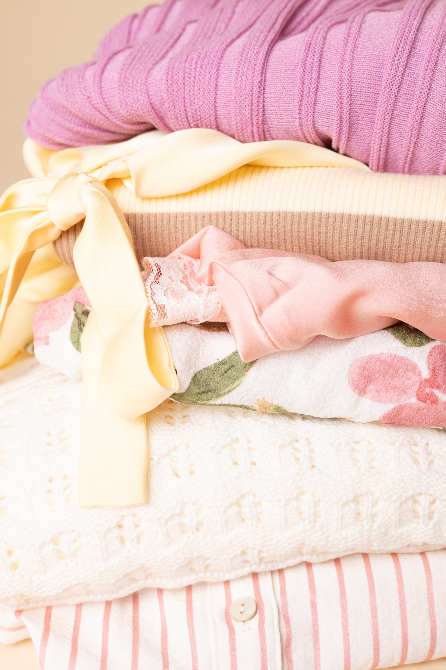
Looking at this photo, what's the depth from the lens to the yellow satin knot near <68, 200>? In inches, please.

14.8 in.

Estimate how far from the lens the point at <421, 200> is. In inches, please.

14.5 in.

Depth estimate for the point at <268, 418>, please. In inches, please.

14.9 in.

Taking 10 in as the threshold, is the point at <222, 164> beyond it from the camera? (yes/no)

Yes.

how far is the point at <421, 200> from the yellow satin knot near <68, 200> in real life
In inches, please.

6.2 in.

